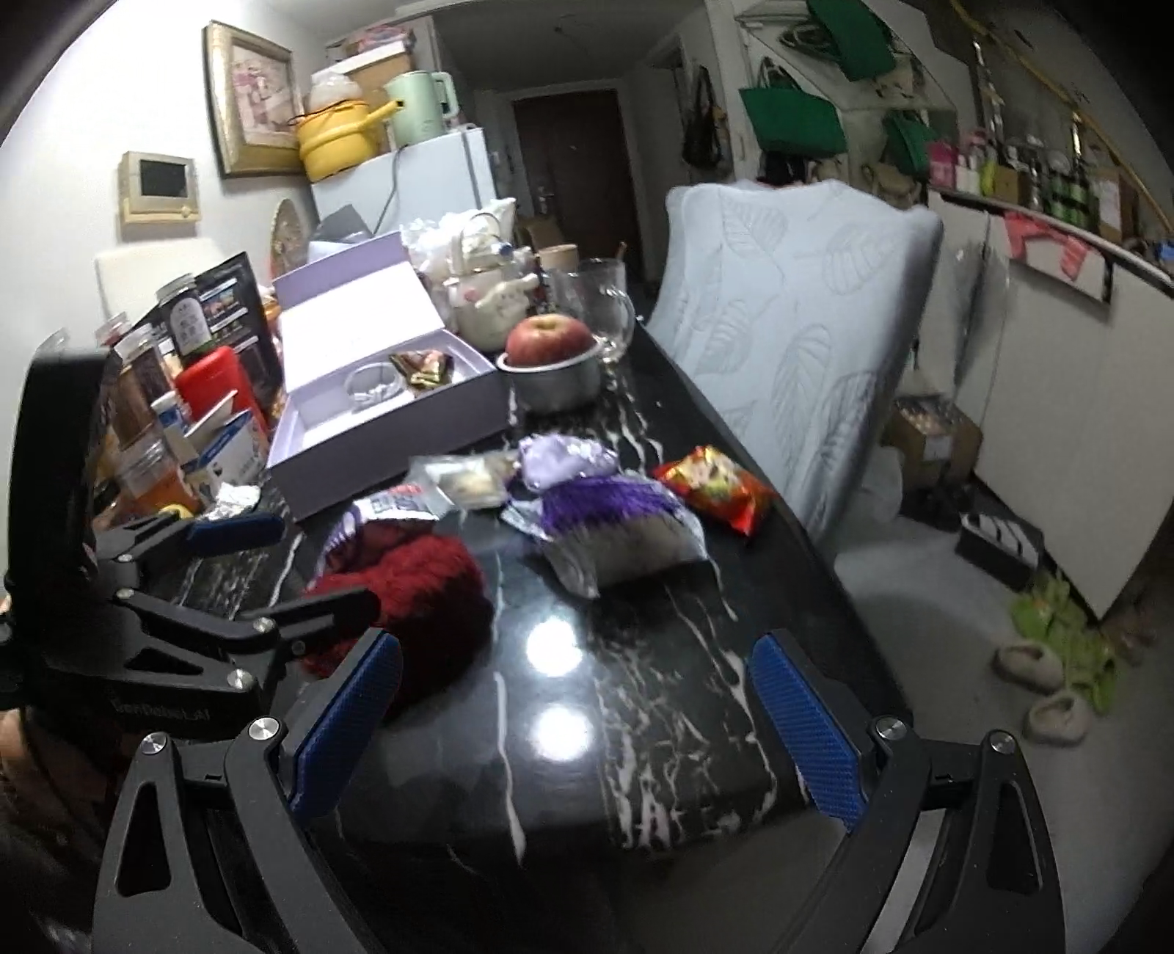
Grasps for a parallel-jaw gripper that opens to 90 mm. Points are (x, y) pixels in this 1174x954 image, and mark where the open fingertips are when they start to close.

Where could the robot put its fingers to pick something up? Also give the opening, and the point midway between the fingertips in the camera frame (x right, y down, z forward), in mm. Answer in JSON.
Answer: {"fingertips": [[537, 558], [691, 500]], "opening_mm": 89, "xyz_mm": [21, 14, 233]}

